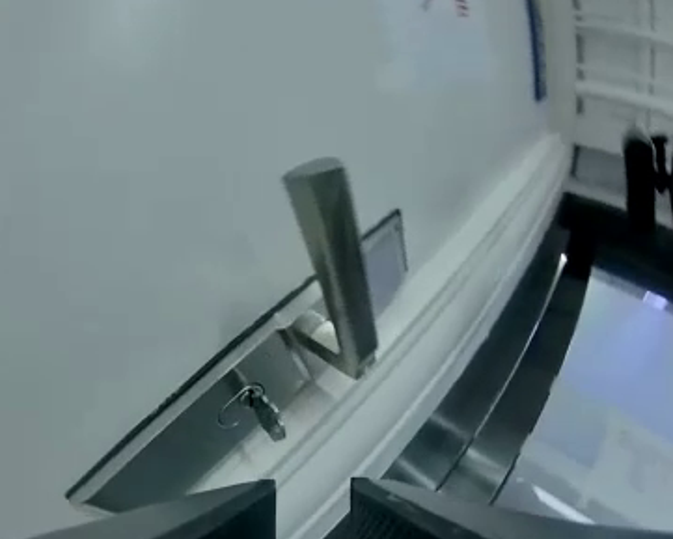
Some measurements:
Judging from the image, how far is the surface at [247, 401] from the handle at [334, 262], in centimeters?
12.0
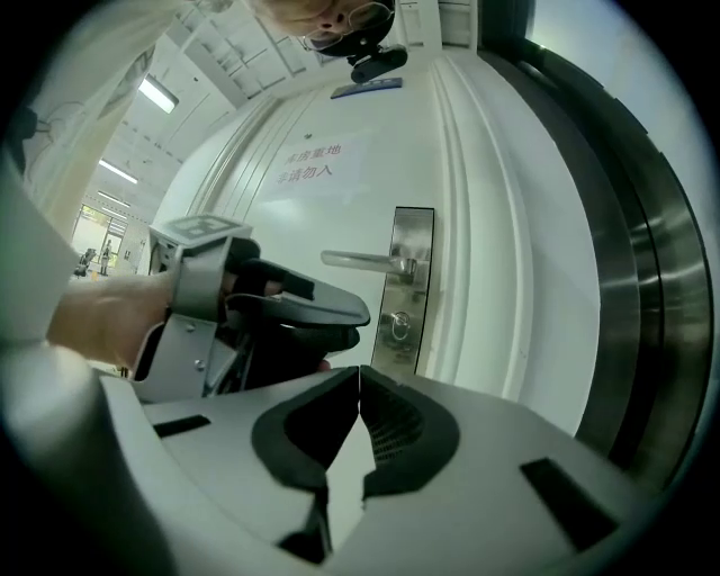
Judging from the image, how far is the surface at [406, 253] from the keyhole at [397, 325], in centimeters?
11.5
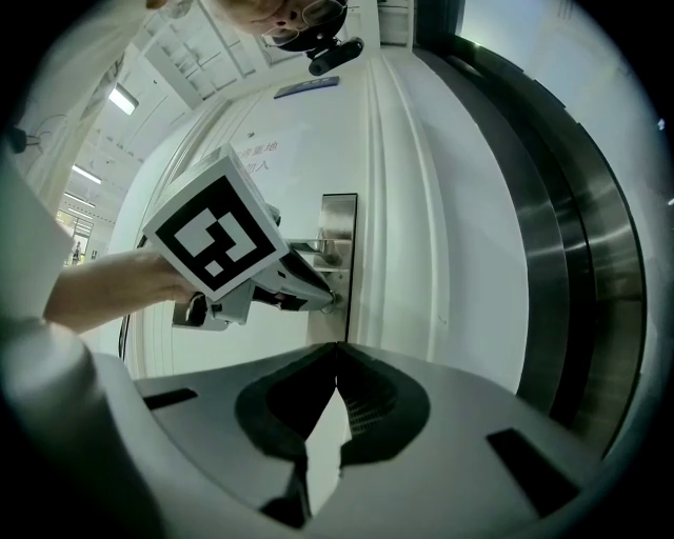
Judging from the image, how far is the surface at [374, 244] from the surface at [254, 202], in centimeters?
18.5
